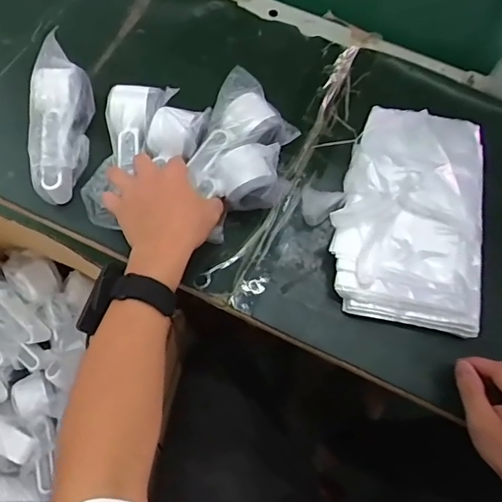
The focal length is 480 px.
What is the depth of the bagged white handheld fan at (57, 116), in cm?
56.1
